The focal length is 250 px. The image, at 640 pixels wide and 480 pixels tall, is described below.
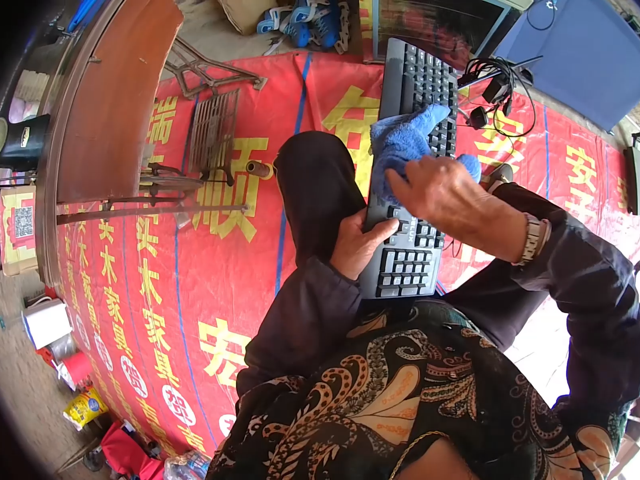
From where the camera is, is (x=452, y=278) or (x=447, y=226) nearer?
(x=447, y=226)

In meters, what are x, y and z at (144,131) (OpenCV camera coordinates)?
(-0.354, -0.211, 0.357)

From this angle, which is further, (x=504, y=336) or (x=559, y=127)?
(x=559, y=127)

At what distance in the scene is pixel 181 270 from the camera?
1008mm

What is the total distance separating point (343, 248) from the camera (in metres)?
0.324

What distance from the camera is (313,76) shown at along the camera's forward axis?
2.609 ft

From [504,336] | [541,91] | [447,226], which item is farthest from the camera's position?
[541,91]

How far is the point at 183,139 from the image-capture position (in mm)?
942

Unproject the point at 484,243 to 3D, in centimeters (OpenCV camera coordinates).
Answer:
(16.0, 0.3, 20.1)

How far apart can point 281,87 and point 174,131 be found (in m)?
0.576

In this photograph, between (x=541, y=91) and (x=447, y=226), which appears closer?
(x=447, y=226)

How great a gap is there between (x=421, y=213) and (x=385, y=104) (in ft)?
0.657

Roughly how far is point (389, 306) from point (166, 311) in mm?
1226

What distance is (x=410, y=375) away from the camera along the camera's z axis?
211mm

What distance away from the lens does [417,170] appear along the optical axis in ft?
0.773

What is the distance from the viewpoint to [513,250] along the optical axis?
179mm

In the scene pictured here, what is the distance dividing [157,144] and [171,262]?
60.1 centimetres

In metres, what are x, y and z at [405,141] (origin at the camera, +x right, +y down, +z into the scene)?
(0.113, -0.135, 0.298)

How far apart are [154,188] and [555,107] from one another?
63.58 inches

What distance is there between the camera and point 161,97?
96.0 centimetres

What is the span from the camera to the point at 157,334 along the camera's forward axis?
3.807 ft

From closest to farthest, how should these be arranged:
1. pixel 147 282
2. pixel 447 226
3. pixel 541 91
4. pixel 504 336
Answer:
pixel 447 226
pixel 504 336
pixel 541 91
pixel 147 282

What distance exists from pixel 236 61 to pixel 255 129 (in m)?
0.404
